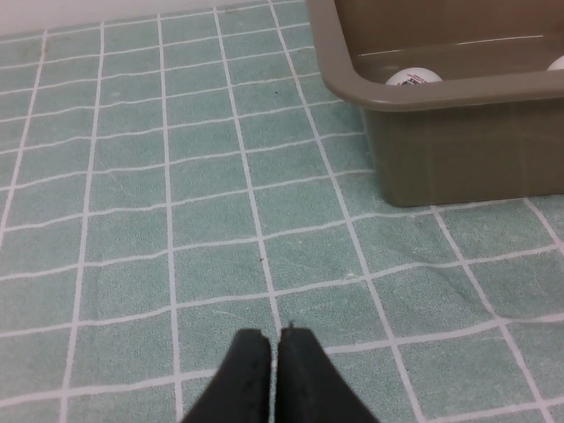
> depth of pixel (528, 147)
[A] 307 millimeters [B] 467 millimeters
A
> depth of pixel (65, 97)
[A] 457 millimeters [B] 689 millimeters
A
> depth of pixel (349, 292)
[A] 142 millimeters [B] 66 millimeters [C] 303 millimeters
C
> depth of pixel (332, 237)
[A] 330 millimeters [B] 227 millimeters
A
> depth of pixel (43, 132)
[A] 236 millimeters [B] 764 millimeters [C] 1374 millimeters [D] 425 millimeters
D
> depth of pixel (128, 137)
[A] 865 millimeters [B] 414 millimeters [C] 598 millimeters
B
